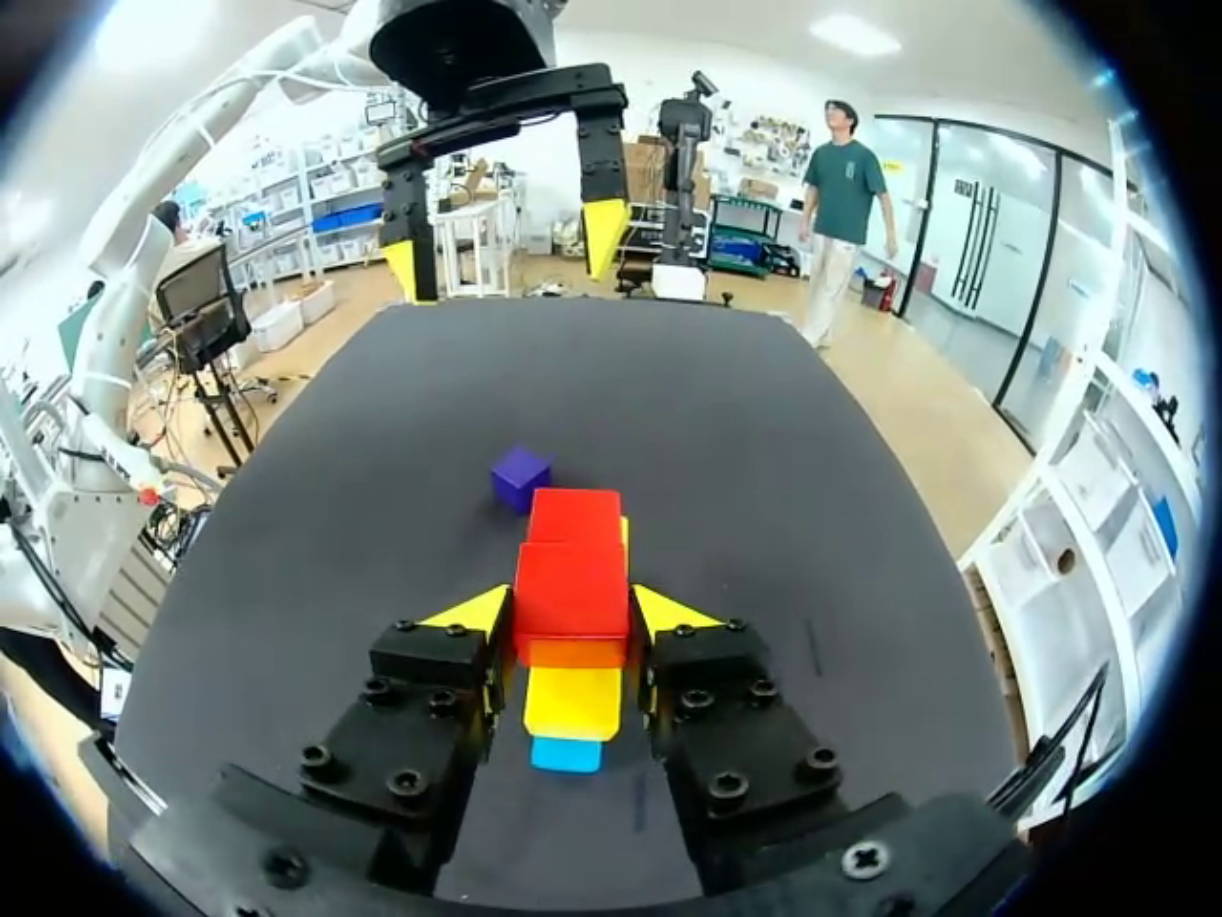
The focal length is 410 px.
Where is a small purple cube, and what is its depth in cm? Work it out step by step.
Location: (520, 472)
Edges: (502, 501), (535, 455)
Size in pixels = sqrt((535 - 502)**2 + (501 - 455)**2) = 57 px
True size ~ 4.1 cm
Distance = focal length * true size / size in pixels = 410 * 4.1 / 57 = 29.5 cm
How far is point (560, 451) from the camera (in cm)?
33.7
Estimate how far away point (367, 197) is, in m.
3.29
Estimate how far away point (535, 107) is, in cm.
14.5
